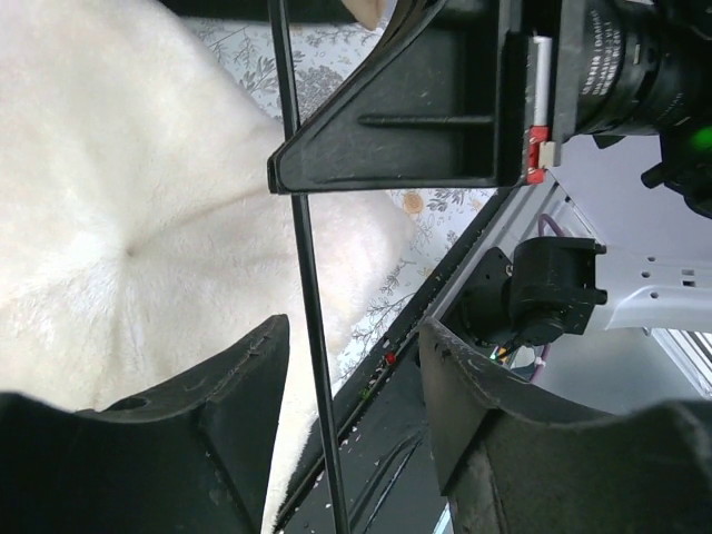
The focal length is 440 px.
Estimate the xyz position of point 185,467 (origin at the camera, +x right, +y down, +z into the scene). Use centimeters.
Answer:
(-2.5, 2.8, 6.2)

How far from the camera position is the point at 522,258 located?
402 millimetres

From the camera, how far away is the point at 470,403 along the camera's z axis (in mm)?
84

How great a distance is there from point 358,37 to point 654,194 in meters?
0.46

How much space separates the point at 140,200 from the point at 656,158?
2.047 feet

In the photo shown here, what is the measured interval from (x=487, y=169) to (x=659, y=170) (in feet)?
0.40

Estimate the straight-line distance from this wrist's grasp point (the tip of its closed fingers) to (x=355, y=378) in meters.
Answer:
0.27

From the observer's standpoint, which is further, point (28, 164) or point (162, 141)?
point (162, 141)

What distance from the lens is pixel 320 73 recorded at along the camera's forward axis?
1.632 feet

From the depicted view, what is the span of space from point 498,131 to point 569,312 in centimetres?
26.2

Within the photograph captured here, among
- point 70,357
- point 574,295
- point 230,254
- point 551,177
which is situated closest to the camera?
point 70,357

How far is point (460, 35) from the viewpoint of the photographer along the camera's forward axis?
154mm

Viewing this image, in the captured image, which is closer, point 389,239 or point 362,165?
point 362,165

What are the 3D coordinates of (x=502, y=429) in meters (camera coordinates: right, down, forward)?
(0.022, 0.025, 0.067)

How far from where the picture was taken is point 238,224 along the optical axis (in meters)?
0.29

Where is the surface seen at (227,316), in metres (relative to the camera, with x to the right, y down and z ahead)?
(-0.076, 0.027, 0.254)

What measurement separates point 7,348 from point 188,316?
8.3 cm

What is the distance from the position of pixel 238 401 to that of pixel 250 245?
20.1cm

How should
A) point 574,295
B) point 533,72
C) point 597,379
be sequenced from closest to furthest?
1. point 533,72
2. point 574,295
3. point 597,379

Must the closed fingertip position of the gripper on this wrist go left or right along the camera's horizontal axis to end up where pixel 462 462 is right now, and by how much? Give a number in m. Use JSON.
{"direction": "right", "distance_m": 0.024}

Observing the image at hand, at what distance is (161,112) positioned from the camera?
0.28 meters

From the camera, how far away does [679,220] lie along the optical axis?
59.9cm

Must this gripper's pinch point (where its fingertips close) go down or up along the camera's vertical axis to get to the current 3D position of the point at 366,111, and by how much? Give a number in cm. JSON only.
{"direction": "up", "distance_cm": 7.4}

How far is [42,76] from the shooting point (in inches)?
9.23

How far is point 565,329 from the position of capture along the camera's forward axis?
14.99 inches

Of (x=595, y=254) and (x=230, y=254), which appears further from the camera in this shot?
(x=595, y=254)

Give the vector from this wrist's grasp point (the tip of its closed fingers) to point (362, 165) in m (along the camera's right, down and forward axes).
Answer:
(0.004, -0.057, 0.004)
